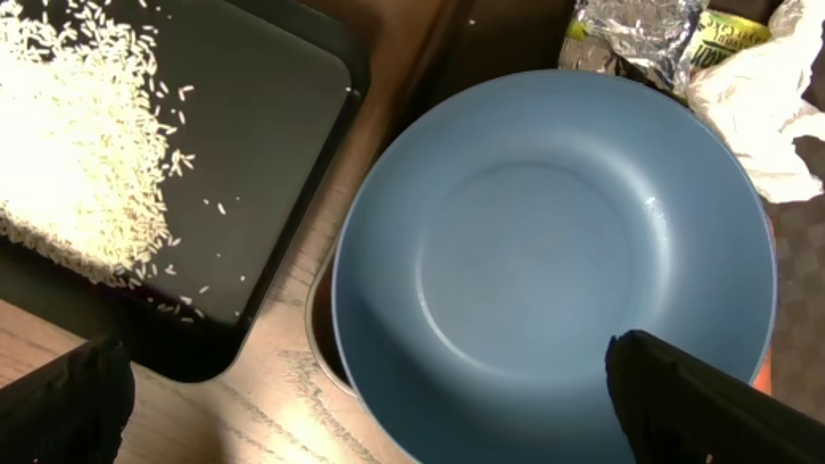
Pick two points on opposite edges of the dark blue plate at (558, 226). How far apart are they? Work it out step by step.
Physical size ≈ 19.8 cm
Edge pixels: (336, 267), (774, 267)
Apparent size = 774 - 336 = 438 px
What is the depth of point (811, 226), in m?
0.279
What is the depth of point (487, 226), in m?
0.276
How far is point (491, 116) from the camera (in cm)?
24.6
